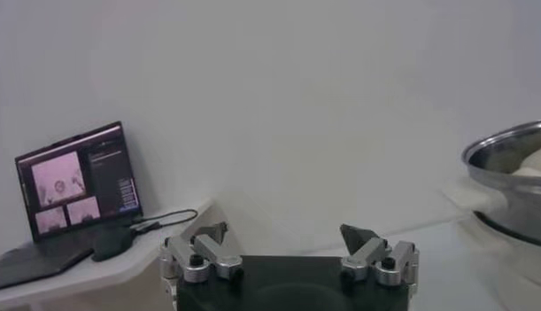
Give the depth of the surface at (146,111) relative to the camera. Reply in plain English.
Around 30.1 inches.

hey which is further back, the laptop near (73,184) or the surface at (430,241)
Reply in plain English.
The laptop near (73,184) is the farther one.

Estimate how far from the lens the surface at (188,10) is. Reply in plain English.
27.8 inches.

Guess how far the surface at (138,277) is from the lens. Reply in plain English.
Around 32.9 inches.

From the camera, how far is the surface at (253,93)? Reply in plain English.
Roughly 27.9 inches from the viewpoint.

